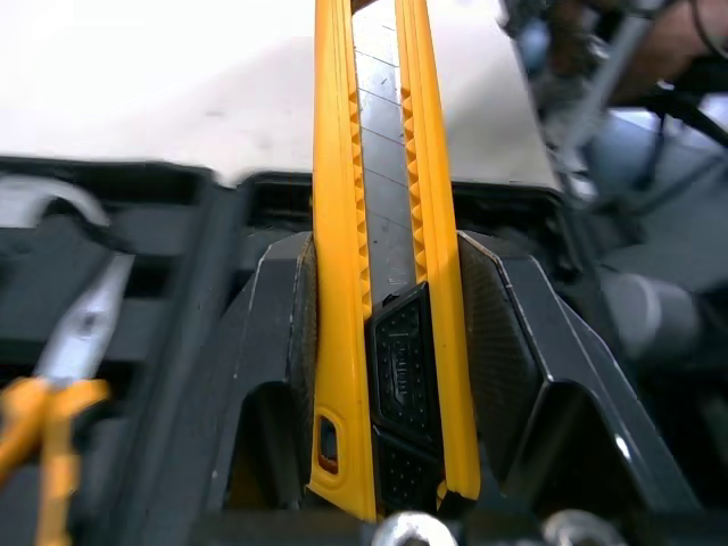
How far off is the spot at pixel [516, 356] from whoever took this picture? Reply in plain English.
The distance between the lens and the spot at pixel [516, 356] is 6 centimeters.
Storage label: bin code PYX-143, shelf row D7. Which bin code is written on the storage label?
The bin code on the label is PYX-143.
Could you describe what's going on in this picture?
A gripper with two dark fingers is holding a yellow utility knife with a black slider upright in front of the camera. Behind it are black trays, with an orange-handled tool lying blurred on the left. A white surface fills much of the top, and the cluttered background on the right is out of focus.
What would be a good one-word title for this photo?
Gripped
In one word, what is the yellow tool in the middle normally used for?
Cutting
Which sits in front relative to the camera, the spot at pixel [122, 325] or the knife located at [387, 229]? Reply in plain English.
Depth-wise, of the spot at pixel [122, 325] and the knife located at [387, 229], the nearer is the knife located at [387, 229].
